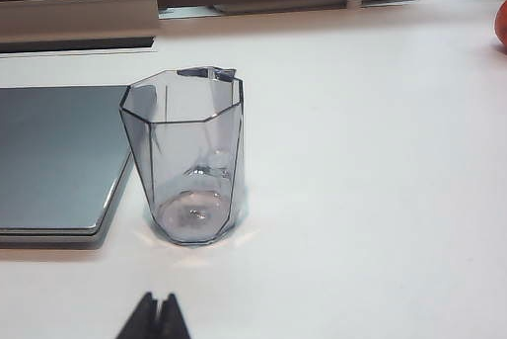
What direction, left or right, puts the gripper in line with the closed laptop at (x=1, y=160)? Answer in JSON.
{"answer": "left"}

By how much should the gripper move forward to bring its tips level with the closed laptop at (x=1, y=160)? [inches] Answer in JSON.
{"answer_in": 10.0}

